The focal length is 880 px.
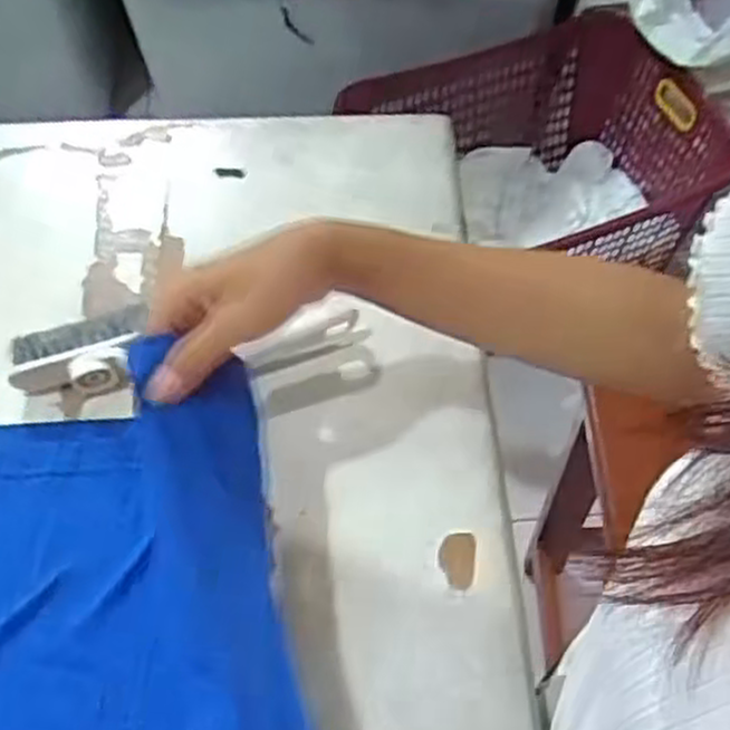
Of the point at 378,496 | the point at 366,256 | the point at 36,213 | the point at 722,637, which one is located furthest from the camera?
the point at 36,213

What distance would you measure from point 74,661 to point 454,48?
1.311 m

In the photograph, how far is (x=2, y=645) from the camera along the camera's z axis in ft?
1.601

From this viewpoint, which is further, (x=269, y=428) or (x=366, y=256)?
(x=269, y=428)

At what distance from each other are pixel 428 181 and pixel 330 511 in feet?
0.975

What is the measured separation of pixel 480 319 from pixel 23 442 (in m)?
0.298

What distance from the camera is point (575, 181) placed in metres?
1.699

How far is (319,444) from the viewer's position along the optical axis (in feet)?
1.820

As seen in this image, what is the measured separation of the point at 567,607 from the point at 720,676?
40.16 inches

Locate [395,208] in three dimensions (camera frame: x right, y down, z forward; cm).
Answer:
(2.5, -11.8, 70.1)

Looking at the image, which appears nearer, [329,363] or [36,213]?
[329,363]

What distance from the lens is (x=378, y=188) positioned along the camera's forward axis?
690 millimetres

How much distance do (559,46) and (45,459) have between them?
1.386 meters

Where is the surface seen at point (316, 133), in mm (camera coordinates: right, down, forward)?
(-34, -170, 693)

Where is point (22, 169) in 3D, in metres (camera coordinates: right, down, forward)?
(-0.248, -0.139, 0.690)

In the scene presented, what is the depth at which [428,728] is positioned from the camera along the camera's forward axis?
1.475 feet

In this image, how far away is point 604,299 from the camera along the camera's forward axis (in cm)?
43.7

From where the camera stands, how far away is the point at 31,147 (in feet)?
2.309

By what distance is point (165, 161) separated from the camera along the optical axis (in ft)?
2.273

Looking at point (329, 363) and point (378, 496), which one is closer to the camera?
point (378, 496)

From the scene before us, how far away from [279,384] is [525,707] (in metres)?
0.252

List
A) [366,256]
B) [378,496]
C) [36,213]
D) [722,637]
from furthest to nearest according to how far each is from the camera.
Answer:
[36,213]
[378,496]
[366,256]
[722,637]

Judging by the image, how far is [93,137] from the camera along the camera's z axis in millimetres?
703
